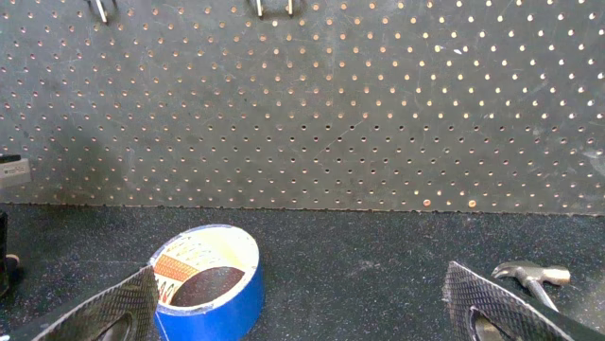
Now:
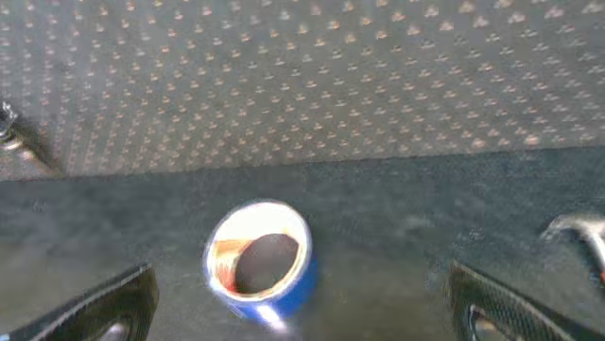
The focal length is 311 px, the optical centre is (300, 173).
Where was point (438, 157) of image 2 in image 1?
[391, 213]
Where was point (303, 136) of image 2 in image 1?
[268, 180]
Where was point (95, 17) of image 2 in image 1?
[103, 45]
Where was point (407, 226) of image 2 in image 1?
[359, 268]
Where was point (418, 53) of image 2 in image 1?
[371, 110]
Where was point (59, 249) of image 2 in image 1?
out of view
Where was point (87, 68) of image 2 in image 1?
[78, 89]
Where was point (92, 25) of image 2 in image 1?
[97, 51]
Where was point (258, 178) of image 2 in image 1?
[217, 218]
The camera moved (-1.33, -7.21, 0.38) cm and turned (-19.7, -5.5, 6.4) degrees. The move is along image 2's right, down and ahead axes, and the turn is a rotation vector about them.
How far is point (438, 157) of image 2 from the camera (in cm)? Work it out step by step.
Same point in image 1: (391, 213)
Lens distortion: small
Without the rotation = (391, 213) rotated by (19.7, 5.5, -6.4) degrees = (425, 92)
Parallax in y = 92 - 157 = -65 px
Pixels from centre = 92 - 173 = -81 px
Depth = (focal length · move down - pixels from centre · move ahead) / parallax = (311 · (-7.21) - (-81) · 0.38) / (-65) = (-2242.31 - (-30.78)) / (-65) = -2211.53 / (-65) = 34.0 cm
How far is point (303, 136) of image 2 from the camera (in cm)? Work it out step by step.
Same point in image 1: (268, 180)
Lens distortion: small
Without the rotation = (268, 180) rotated by (19.7, 5.5, -6.4) degrees = (292, 72)
Parallax in y = 72 - 136 = -64 px
Pixels from centre = 72 - 173 = -101 px
Depth = (focal length · move down - pixels from centre · move ahead) / parallax = (311 · (-7.21) - (-101) · 0.38) / (-64) = (-2242.31 - (-38.38)) / (-64) = -2203.93 / (-64) = 34.4 cm
